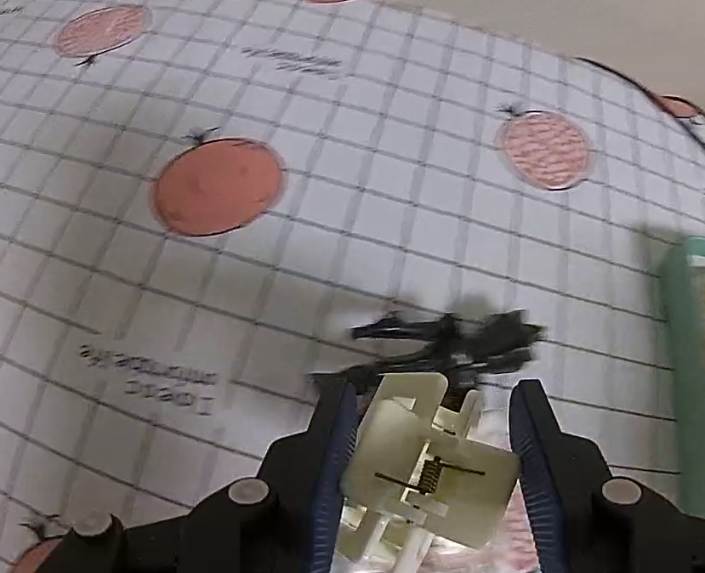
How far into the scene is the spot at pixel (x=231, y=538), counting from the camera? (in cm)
7.0
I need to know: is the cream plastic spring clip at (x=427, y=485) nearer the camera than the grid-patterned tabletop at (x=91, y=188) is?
yes
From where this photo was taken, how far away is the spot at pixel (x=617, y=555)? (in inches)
2.5
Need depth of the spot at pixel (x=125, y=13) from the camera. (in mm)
332
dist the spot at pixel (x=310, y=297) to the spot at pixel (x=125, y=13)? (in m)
0.276
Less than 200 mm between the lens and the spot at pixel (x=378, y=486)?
yes
